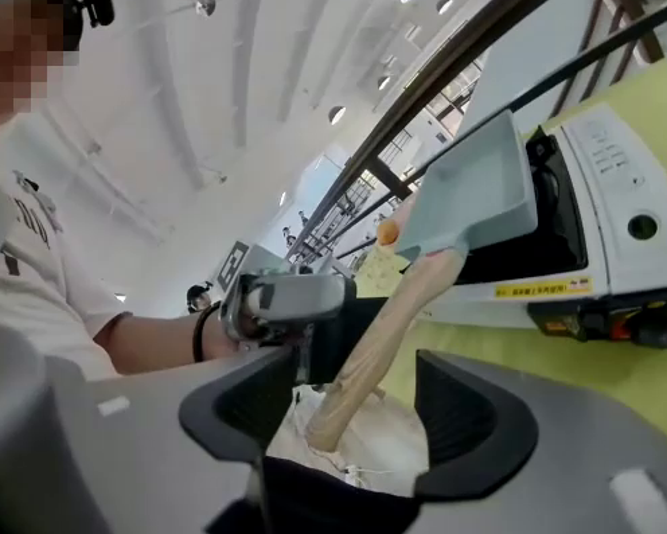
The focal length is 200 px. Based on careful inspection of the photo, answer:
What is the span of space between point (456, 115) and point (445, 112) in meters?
0.418

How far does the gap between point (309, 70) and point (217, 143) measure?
2903 millimetres

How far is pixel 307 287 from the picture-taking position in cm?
16.6

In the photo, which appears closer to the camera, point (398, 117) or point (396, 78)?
point (398, 117)

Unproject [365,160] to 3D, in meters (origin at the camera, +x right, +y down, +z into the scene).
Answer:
(0.124, -0.436, 0.757)

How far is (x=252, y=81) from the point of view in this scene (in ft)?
9.744

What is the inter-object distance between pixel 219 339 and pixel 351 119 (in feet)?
25.748

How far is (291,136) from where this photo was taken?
16.787ft

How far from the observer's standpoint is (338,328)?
7.48 inches

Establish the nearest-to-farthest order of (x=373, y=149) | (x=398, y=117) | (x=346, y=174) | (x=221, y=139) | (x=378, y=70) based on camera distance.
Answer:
1. (x=398, y=117)
2. (x=373, y=149)
3. (x=346, y=174)
4. (x=221, y=139)
5. (x=378, y=70)

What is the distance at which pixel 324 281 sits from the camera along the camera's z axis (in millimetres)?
163

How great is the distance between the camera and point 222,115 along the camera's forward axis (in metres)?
3.214

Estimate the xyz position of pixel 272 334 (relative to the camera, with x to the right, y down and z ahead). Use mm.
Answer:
(-60, 66, 194)

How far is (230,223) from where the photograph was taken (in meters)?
4.497

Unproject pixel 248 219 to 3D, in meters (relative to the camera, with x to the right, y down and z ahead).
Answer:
(-2.072, -1.098, 4.668)

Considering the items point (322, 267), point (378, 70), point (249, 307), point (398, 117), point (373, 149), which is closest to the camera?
point (249, 307)

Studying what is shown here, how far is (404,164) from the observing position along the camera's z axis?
672.9 cm

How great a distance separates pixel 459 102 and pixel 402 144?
8.674ft

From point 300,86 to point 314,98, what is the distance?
105.5cm

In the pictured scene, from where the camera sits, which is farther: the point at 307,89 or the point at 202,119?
the point at 307,89

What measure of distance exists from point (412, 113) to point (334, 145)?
6.388 metres

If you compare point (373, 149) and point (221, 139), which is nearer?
point (373, 149)

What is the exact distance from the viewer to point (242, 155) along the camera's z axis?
460.7 centimetres
